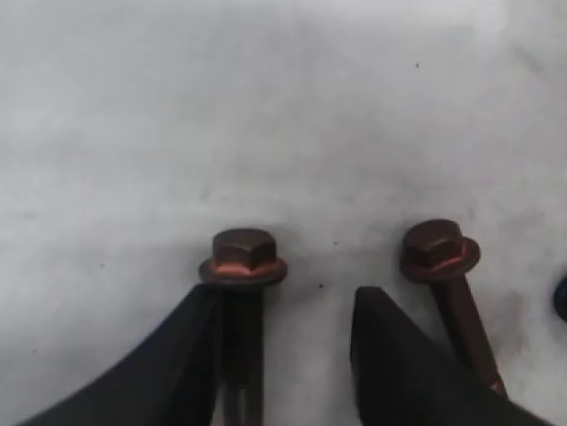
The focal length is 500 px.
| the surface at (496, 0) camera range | 134 mm |
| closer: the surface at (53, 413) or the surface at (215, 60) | The surface at (53, 413) |
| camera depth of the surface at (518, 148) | 143 mm |
